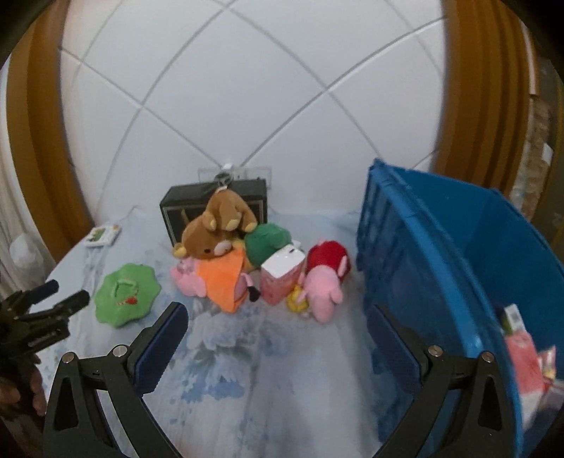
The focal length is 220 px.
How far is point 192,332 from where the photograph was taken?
42.1cm

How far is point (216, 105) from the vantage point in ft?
1.747

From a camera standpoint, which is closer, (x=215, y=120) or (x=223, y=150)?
(x=215, y=120)

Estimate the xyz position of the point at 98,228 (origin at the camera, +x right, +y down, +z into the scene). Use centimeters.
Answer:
(-79.0, -5.1, 71.6)

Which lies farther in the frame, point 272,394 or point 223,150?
point 223,150

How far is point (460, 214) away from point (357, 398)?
48.2 cm

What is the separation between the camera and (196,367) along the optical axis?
0.357 m

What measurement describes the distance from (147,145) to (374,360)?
87.3cm

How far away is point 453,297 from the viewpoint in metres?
0.140

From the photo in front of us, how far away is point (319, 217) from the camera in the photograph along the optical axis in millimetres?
769

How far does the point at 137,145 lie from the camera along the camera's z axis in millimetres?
580

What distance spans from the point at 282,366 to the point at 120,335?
386 mm

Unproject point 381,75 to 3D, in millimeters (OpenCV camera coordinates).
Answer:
(317, -499, 464)

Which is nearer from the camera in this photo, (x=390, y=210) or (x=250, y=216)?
(x=390, y=210)

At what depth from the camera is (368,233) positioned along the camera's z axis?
0.386 metres

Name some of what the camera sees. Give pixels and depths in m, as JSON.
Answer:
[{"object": "small card box", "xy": [104, 234], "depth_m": 0.644}, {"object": "pink carton", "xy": [282, 278], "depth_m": 0.413}, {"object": "blue plastic bin", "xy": [441, 268], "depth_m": 0.167}, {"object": "flat green leaf-shaped plush", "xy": [125, 296], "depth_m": 0.462}, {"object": "brown bear plush", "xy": [215, 233], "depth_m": 0.430}, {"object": "small yellow toy", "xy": [293, 303], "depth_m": 0.456}]

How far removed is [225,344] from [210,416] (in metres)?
0.160

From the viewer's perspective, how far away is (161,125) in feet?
1.809
